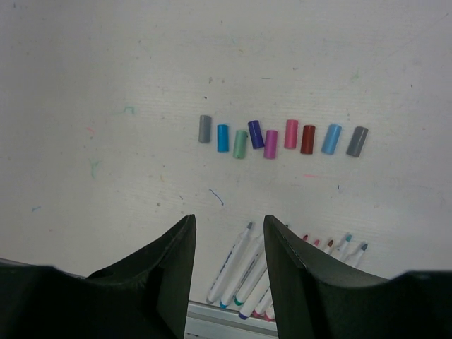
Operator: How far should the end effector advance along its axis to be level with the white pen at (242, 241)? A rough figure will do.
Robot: 6 centimetres
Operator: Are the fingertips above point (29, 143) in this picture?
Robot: No
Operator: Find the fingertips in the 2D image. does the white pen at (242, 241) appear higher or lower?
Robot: Lower
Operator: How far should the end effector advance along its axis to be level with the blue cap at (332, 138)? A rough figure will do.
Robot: 13 centimetres
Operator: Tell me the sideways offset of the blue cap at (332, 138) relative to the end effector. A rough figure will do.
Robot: 11 centimetres right
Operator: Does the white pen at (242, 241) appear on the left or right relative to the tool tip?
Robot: Right
